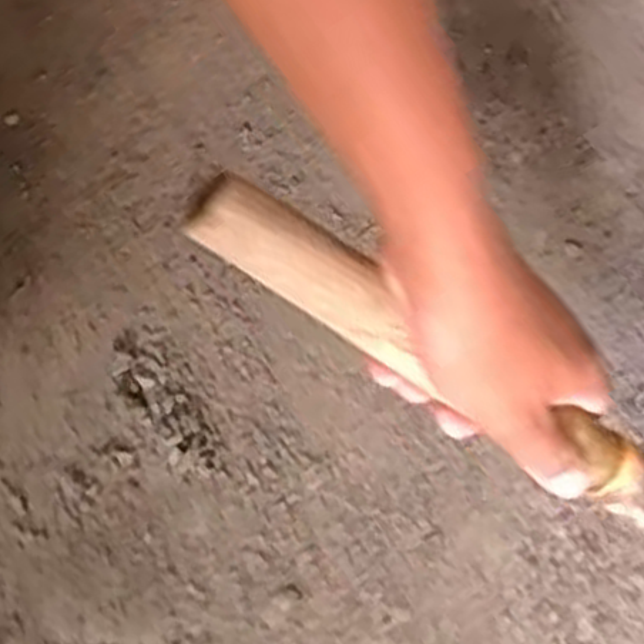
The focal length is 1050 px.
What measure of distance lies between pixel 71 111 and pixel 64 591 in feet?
0.87

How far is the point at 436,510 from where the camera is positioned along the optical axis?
1.966 feet

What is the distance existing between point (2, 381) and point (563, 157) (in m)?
0.35

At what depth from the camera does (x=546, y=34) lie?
661 mm

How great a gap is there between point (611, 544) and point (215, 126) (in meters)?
0.31

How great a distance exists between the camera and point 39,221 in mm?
595

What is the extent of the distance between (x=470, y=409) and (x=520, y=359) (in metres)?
0.03

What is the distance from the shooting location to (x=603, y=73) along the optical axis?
25.89 inches

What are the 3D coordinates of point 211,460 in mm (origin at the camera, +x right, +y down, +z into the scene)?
(-61, 72, 580)

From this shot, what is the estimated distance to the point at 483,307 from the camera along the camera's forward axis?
413 millimetres

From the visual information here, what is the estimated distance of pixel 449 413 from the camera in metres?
0.48

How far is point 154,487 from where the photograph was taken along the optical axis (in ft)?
1.88

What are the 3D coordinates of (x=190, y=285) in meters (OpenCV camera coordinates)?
(-0.075, -0.021, 0.597)

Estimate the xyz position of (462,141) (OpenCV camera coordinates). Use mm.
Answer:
(50, -65, 381)

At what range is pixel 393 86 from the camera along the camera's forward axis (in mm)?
370

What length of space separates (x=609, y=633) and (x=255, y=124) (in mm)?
328

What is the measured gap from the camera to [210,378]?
0.59 m

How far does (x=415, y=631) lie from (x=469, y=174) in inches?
11.32
